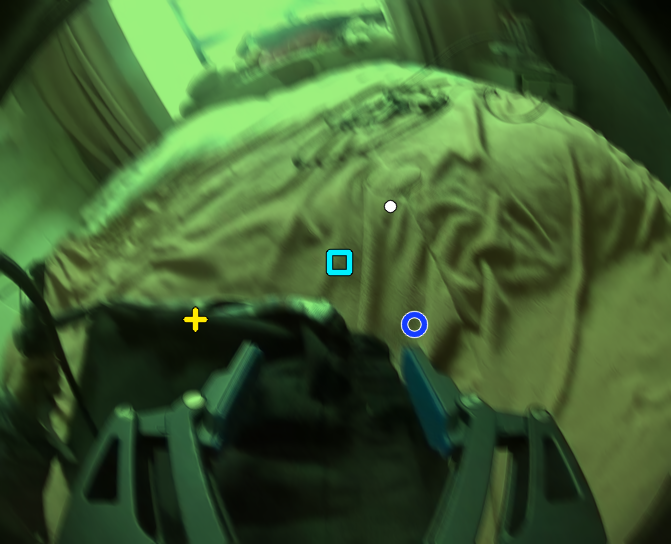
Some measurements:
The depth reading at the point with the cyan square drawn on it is two hundred twenty millimetres.
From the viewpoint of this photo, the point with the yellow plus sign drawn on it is one hundred sixty-five millimetres away.
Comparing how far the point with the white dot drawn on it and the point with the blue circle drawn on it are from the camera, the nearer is the point with the blue circle drawn on it.
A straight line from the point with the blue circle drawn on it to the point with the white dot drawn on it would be one hundred twelve millimetres long.
